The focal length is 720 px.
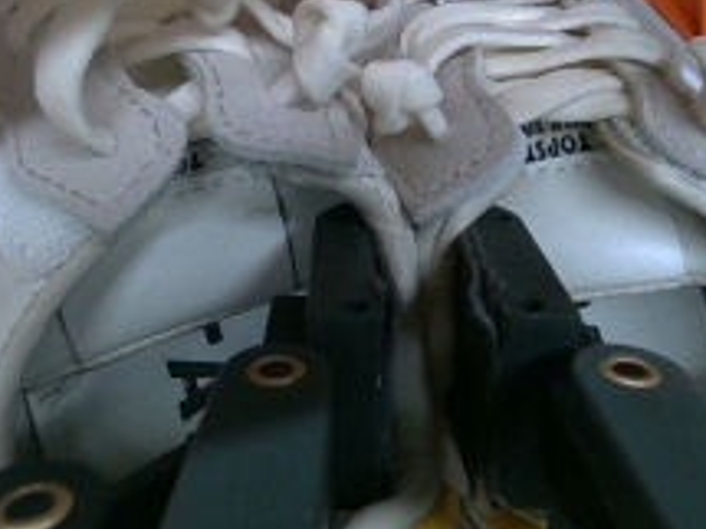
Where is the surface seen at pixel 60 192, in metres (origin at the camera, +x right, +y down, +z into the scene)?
(-0.034, -0.009, 0.083)

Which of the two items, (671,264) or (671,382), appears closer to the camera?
(671,382)

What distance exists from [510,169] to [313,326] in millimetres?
35

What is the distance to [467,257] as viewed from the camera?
0.288ft

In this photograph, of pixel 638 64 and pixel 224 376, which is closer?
pixel 224 376

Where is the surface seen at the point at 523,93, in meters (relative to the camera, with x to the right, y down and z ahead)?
(0.023, -0.023, 0.097)

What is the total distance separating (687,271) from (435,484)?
4.8cm

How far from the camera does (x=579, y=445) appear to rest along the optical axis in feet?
0.22

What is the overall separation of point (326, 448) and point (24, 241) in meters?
0.05

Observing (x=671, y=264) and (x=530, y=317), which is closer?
(x=530, y=317)

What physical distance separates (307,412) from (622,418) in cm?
2.8

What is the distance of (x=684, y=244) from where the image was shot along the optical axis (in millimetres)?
100

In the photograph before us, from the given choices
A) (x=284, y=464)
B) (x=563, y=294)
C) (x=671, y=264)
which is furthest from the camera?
(x=671, y=264)

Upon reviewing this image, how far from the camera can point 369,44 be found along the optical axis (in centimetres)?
9.8

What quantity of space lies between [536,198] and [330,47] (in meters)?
0.04

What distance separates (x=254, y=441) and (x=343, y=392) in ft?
0.06

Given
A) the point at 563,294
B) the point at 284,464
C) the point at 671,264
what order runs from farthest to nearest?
1. the point at 671,264
2. the point at 563,294
3. the point at 284,464

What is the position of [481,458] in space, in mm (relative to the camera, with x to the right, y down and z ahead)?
(14, 22, 82)

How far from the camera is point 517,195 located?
0.10 m

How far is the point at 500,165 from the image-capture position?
9.1 centimetres

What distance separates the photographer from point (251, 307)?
0.312 feet

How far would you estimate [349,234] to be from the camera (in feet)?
0.30

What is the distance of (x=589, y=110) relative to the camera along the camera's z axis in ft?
0.32
